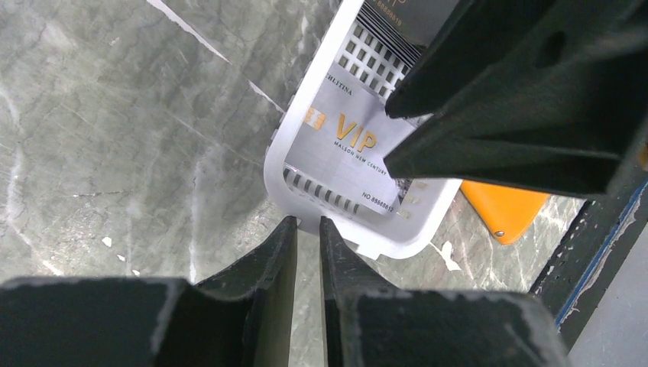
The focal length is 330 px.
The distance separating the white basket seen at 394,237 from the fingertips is 5 cm.
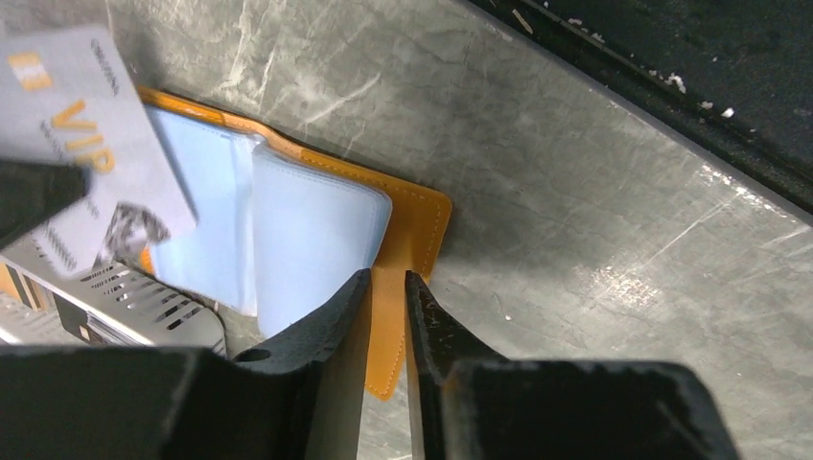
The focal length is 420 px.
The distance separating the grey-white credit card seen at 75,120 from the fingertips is 13 cm.
